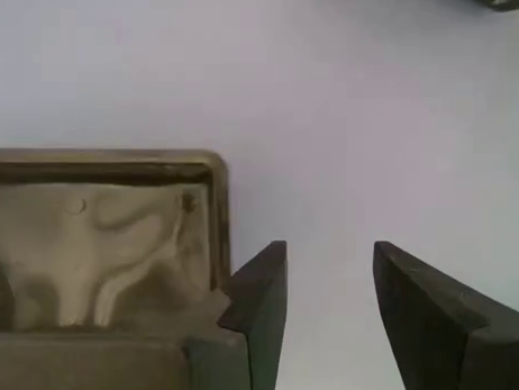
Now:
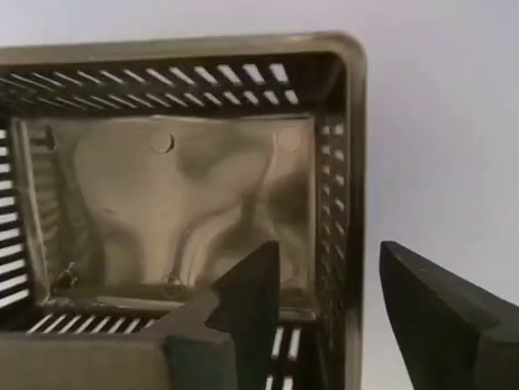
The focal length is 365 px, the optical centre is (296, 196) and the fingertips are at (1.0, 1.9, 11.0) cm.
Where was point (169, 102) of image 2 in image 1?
[79, 176]
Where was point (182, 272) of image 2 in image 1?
[96, 317]
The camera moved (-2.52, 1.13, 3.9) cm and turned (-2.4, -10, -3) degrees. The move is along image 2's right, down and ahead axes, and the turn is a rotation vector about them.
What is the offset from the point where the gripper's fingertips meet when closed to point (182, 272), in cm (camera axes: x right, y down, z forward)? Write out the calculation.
Match in image 1: (96, 317)
Lens distortion: too large to triangulate
Depth by eye ≈ 16.3 cm
Right of the camera = (x − centre x) × depth / focal length = (182 − 296) × 16.3 / 365 = -5.1 cm
Down from the camera = (y − centre y) × depth / focal length = (272 − 196) × 16.3 / 365 = 3.4 cm
Offset = (right, down, depth) − fingertips = (-5.1, 3.4, 16.3) − (1.0, 1.9, 11.0) = (-6.1, 1.5, 5.3) cm
If I closed now, would that point be between the fingertips? no
